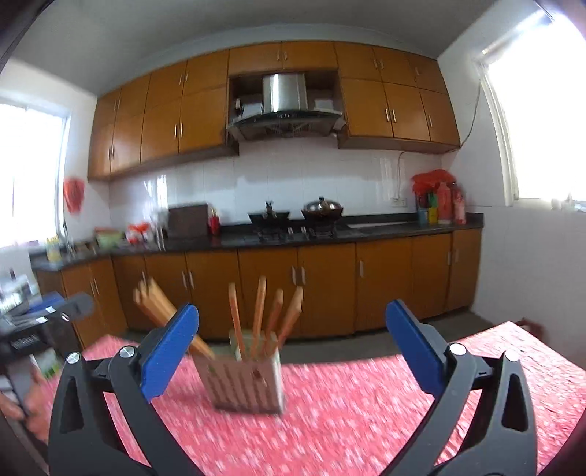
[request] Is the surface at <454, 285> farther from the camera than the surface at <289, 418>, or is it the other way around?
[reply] The surface at <454, 285>.
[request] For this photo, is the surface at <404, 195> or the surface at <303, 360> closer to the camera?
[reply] The surface at <303, 360>.
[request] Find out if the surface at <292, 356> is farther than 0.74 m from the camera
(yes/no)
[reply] Yes.
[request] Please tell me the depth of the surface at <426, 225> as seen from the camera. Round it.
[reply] Approx. 1.6 m.
